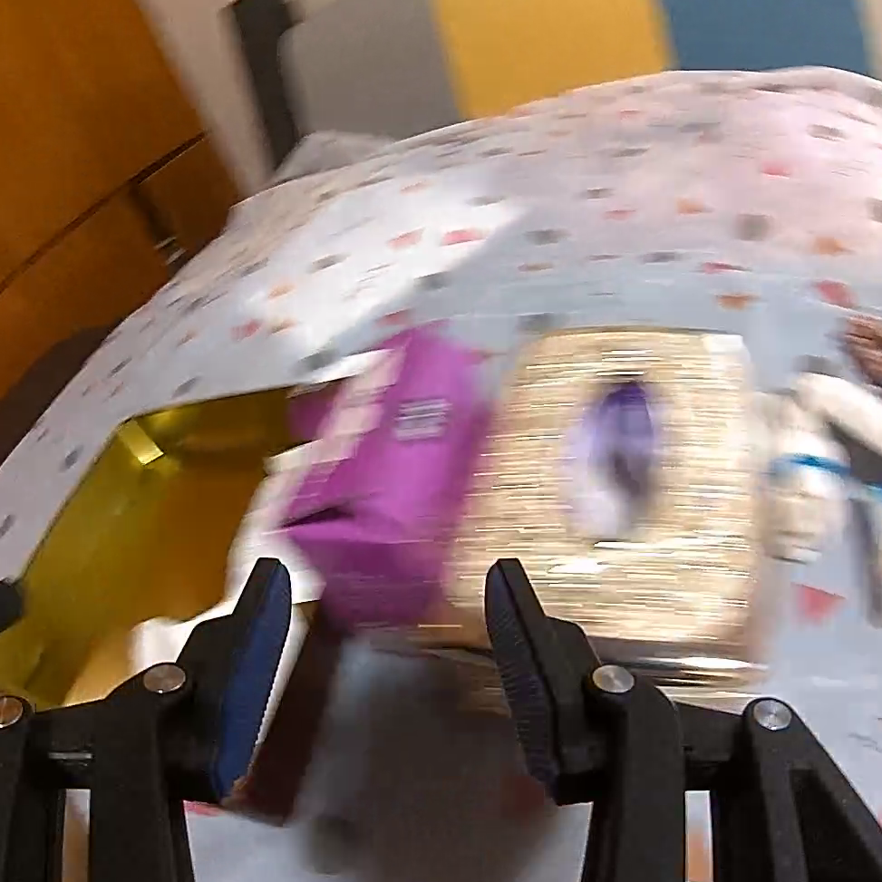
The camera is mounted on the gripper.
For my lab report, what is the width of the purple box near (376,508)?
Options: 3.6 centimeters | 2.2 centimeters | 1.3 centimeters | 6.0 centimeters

6.0 centimeters

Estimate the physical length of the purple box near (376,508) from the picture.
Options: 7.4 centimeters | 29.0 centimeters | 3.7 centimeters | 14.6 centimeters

14.6 centimeters

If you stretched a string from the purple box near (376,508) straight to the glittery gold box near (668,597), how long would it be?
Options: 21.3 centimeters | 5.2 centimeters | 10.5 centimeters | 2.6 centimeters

10.5 centimeters

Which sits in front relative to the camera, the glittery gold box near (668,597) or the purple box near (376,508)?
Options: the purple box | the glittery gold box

the glittery gold box

